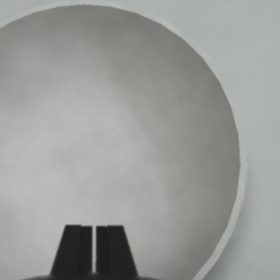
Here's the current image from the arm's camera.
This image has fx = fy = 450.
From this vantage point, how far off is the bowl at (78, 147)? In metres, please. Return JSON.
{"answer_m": 0.271}
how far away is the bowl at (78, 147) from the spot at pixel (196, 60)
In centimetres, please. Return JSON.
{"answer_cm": 8.9}
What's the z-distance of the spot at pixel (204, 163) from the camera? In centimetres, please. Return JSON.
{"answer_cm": 24.2}
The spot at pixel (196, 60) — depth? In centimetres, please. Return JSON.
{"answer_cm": 23.0}
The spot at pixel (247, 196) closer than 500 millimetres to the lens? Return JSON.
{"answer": true}
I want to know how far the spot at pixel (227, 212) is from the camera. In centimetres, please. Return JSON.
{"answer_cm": 21.2}
